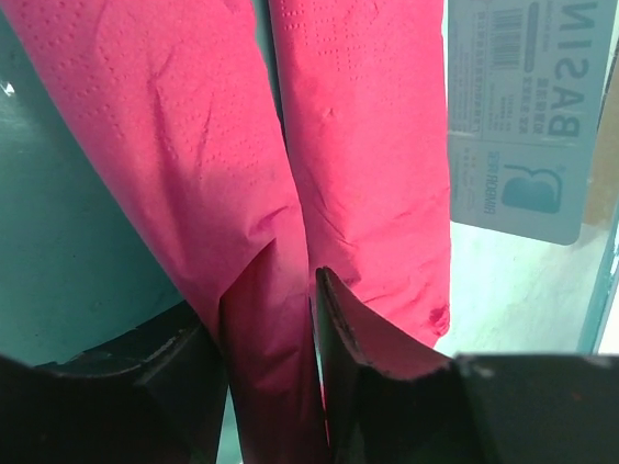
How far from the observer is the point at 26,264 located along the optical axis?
0.360ft

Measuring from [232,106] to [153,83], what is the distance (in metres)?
0.02

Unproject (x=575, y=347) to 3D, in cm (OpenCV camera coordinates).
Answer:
(29.2, 12.7, 48.4)

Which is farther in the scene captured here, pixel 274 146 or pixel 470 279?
pixel 470 279

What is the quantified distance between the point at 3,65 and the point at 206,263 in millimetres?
65

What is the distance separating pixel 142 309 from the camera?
0.13 meters

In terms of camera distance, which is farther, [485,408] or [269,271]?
[269,271]

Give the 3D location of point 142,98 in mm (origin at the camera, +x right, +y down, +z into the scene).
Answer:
(-36, -29, 91)

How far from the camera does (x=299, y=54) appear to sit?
12.3 cm

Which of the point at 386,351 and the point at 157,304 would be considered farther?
the point at 157,304

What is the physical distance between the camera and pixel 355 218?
0.490ft

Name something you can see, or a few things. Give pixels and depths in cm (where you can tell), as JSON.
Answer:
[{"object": "pale label", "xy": [536, 89]}, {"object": "napkin roll", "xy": [173, 144], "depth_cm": 9.7}]

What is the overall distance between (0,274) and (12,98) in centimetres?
4.5

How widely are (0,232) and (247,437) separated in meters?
0.08

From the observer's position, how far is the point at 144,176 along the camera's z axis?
9.7 cm

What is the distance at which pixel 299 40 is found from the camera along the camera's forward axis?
12.2 centimetres

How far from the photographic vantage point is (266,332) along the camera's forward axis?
0.364 feet

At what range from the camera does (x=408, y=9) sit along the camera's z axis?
0.14m
